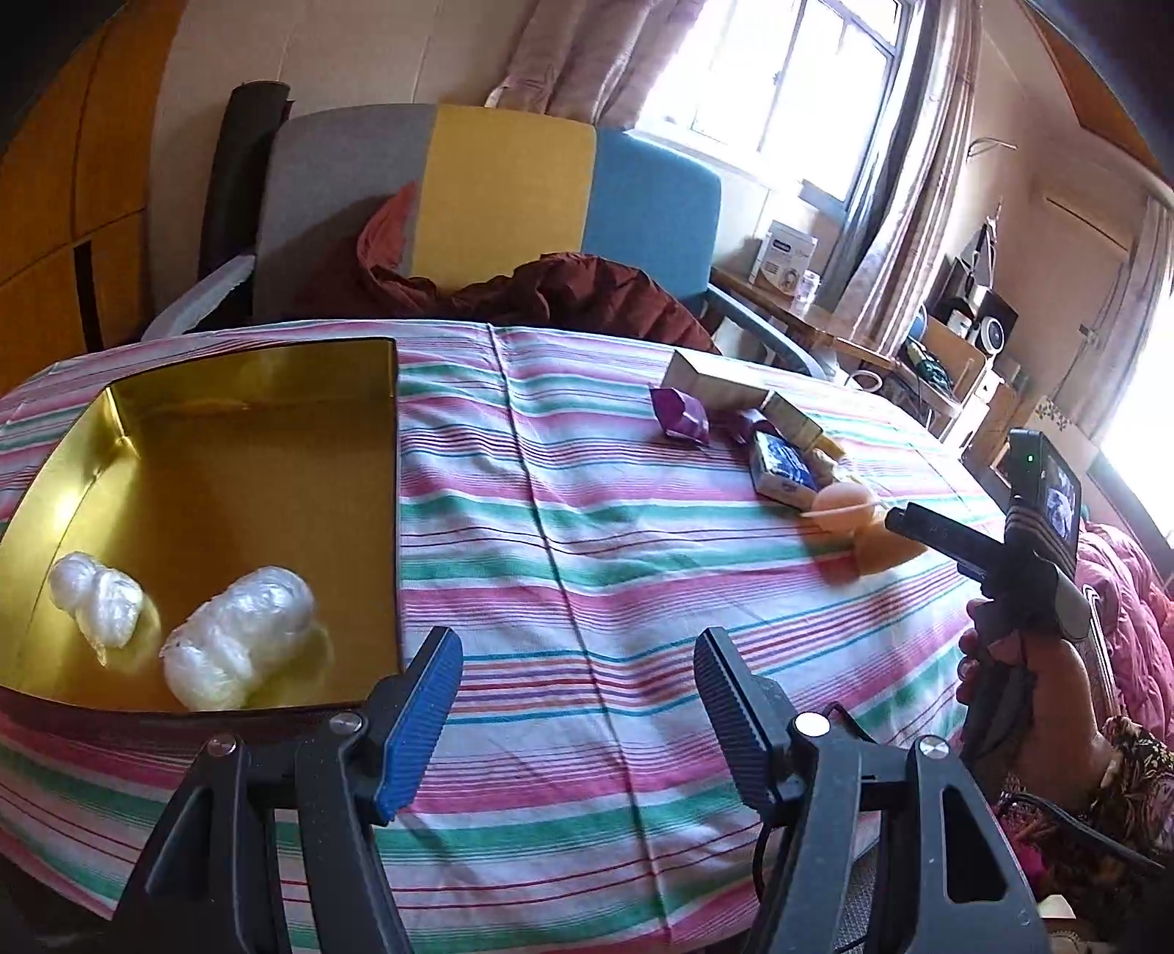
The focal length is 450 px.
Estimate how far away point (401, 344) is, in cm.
40.0
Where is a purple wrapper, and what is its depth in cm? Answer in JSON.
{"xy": [682, 419], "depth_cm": 35.1}
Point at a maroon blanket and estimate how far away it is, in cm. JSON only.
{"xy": [569, 289], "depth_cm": 64.1}
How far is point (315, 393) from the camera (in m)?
0.298
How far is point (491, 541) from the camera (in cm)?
23.9
